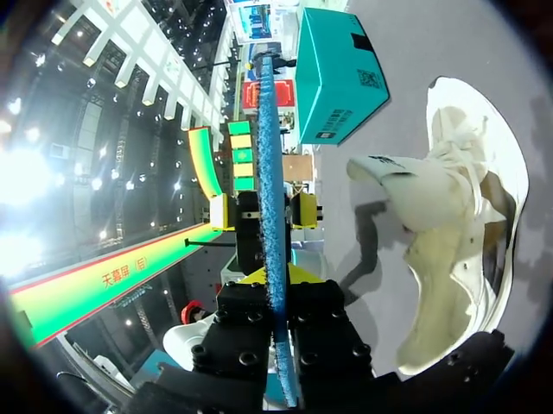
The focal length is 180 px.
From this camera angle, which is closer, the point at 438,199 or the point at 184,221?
the point at 438,199

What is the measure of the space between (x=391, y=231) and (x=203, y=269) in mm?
7732

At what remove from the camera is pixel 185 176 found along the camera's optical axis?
23.016 ft

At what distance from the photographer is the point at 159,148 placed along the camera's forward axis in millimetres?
5486

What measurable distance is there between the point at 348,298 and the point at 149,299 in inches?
267.85

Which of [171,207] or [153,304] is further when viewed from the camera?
[171,207]

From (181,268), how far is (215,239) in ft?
6.96

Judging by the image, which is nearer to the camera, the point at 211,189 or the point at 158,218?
the point at 158,218

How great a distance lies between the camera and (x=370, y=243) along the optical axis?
40.3 centimetres

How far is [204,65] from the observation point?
260.97 inches

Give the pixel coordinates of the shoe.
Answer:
[458,242]

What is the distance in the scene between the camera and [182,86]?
589.5 cm

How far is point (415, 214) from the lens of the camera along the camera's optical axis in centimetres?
7.0

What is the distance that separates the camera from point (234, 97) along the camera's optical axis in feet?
24.39

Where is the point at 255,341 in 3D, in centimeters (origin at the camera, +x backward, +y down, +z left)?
(-5.2, 5.3, 0.9)

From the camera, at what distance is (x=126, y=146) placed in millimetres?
4012

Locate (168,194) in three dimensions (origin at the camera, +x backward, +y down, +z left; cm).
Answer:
(-611.0, -15.6, 428.1)

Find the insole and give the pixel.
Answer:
[269,129]

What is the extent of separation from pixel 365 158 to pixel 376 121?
1.052 feet
